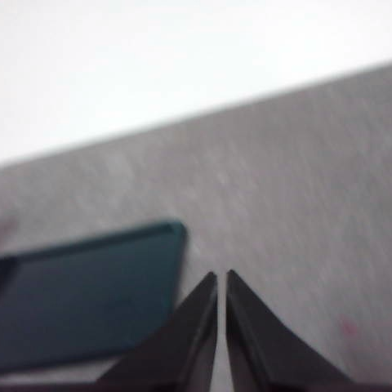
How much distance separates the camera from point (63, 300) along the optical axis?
0.368 metres

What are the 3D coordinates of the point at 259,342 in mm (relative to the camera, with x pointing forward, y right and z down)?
(78, 13, 31)

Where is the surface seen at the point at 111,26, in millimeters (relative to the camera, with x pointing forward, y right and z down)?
(650, -145, -293)

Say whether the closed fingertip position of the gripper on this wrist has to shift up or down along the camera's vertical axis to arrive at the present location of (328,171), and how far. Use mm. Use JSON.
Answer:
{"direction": "up", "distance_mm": 58}

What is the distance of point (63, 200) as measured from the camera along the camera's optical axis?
0.576 metres

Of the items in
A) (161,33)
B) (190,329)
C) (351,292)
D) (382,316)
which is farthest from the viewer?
(161,33)

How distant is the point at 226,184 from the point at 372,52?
1.284ft

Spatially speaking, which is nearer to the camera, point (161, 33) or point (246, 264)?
point (246, 264)

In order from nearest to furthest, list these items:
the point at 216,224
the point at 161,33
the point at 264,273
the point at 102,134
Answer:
the point at 264,273, the point at 216,224, the point at 161,33, the point at 102,134

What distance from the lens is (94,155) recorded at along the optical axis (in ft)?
2.320

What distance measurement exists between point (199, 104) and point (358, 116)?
30.1 cm

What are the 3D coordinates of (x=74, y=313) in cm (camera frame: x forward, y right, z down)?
(34.6, -11.0, 10.8)

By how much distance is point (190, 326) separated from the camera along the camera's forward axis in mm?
86

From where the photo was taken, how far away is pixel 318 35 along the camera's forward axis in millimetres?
621

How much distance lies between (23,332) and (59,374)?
7.2cm

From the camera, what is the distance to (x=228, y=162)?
0.514 meters

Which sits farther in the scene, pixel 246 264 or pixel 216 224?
pixel 216 224

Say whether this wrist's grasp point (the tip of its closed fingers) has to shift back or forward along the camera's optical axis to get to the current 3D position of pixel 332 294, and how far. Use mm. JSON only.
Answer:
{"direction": "forward", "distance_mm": 152}

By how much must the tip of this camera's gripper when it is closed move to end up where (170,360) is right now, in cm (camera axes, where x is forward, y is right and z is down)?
(-5.0, -1.4, 0.3)

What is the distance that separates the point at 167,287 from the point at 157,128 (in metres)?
0.450

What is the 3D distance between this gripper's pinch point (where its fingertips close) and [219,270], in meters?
0.218

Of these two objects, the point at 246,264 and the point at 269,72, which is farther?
the point at 269,72

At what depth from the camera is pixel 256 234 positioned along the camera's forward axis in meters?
0.364

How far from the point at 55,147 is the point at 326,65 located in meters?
0.557

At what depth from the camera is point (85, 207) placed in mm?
531

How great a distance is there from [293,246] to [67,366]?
0.214 metres

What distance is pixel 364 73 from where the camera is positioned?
637mm
